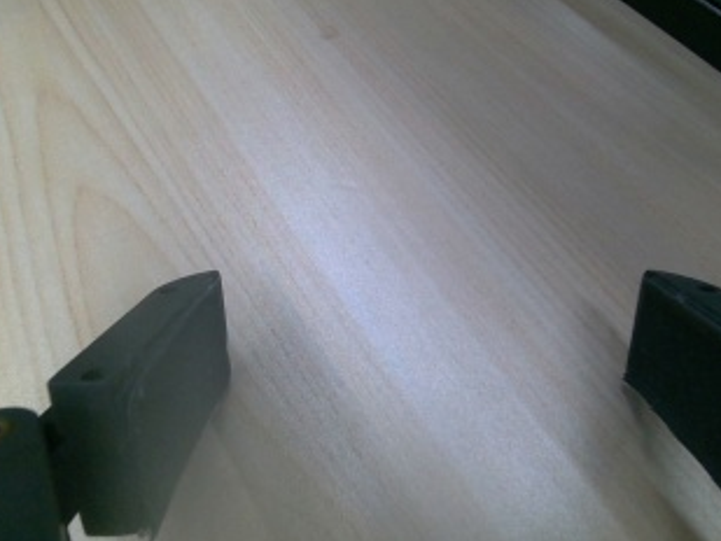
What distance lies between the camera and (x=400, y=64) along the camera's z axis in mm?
145

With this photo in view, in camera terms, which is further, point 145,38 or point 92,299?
point 145,38

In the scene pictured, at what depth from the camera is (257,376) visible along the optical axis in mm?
103

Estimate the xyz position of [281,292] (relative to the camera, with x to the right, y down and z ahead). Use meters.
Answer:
(-0.017, 0.005, 0.112)

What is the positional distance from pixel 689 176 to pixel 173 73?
142 millimetres

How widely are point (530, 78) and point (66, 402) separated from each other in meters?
0.134

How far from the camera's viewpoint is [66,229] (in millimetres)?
123

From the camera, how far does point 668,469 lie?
0.295ft

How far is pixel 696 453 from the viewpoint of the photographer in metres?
0.073

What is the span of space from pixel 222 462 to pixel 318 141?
81 millimetres

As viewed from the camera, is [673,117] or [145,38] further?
[145,38]

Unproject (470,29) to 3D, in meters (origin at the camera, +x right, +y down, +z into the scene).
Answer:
(0.033, -0.073, 0.151)

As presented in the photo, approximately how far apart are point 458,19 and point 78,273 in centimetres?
12.7

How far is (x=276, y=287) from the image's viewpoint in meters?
0.113

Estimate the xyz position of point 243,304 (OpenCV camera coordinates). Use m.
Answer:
(-0.025, 0.007, 0.111)

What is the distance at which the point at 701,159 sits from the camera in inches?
4.86

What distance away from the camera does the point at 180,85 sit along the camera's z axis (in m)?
0.145

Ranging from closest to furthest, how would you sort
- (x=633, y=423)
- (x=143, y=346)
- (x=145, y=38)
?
(x=143, y=346)
(x=633, y=423)
(x=145, y=38)

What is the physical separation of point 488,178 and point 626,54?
2.49 inches

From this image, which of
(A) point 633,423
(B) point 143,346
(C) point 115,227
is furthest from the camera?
(C) point 115,227

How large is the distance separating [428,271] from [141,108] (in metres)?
0.092

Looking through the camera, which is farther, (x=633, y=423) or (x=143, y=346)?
(x=633, y=423)

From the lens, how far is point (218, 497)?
0.305 ft
